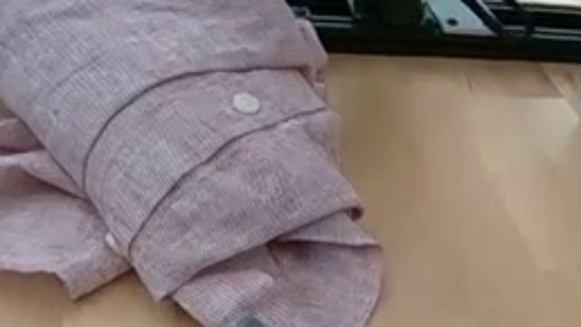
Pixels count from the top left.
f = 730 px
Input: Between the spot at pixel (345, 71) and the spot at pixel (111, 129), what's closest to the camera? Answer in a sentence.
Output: The closer one is the spot at pixel (111, 129).
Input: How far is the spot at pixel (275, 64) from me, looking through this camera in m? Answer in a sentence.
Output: It's 0.413 metres away.
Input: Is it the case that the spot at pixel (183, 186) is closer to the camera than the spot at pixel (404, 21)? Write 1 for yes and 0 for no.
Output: 1
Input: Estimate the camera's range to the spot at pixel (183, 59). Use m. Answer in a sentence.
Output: It's about 0.386 metres away.
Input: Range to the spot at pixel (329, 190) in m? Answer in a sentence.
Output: I'd say 0.367 metres.
